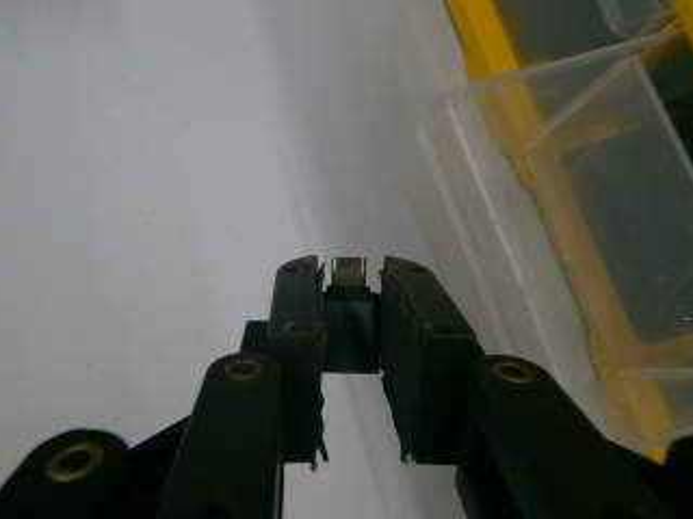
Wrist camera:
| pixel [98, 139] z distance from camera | 9 inches |
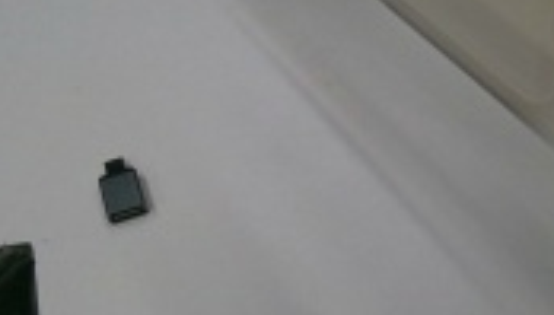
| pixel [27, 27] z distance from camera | 13 inches |
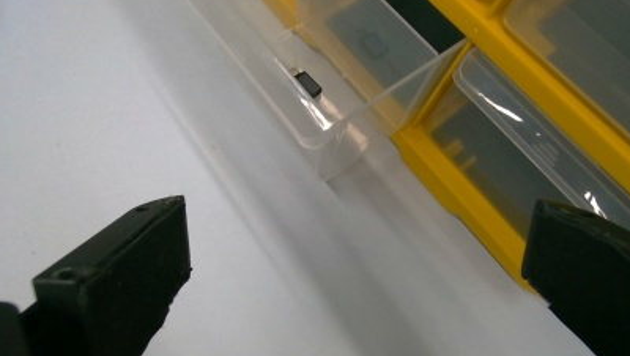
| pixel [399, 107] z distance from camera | 7 inches |
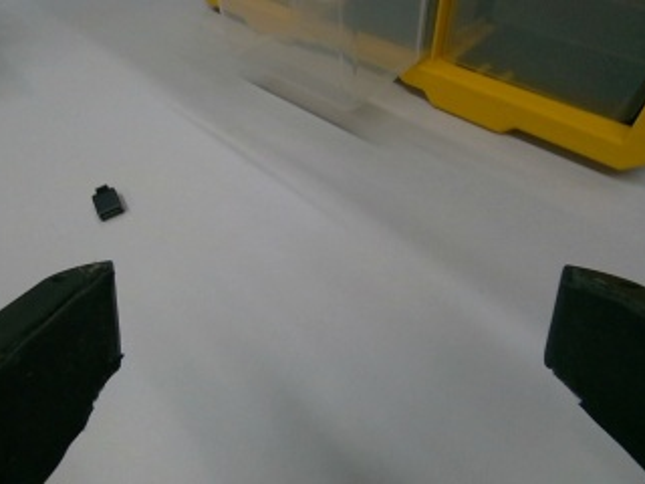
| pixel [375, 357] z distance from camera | 7 inches |
